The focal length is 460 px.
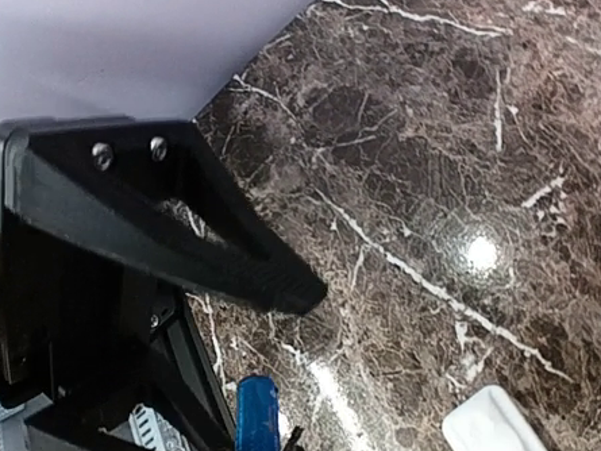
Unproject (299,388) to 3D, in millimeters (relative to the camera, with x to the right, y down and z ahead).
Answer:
(0, 133, 363)

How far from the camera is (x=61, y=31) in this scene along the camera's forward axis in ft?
1.627

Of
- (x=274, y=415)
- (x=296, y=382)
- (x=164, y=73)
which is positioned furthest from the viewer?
(x=164, y=73)

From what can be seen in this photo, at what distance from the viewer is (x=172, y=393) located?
164 millimetres

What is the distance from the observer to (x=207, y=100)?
652 millimetres

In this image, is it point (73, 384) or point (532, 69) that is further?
point (532, 69)

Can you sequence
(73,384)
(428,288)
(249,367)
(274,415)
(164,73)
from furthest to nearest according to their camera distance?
(164,73)
(249,367)
(428,288)
(73,384)
(274,415)

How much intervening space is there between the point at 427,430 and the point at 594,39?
350 millimetres

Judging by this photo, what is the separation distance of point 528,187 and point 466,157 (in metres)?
0.061

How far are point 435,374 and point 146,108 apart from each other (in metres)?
0.519

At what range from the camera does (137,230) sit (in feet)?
0.316

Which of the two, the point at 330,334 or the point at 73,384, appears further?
the point at 330,334

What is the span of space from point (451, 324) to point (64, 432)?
0.265 m

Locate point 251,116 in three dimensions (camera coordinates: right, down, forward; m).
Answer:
(-0.058, -0.132, 0.548)

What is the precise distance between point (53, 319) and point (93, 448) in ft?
0.147

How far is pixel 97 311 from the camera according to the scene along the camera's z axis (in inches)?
6.03

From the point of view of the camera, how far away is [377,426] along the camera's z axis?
0.313 metres

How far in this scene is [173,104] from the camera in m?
0.632

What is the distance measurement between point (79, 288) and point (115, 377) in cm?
4.4

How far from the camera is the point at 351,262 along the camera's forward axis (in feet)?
1.269

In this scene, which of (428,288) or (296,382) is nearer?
(428,288)

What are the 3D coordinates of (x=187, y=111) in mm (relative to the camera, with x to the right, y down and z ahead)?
(-164, -168, 650)

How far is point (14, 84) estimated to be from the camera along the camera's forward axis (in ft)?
1.661
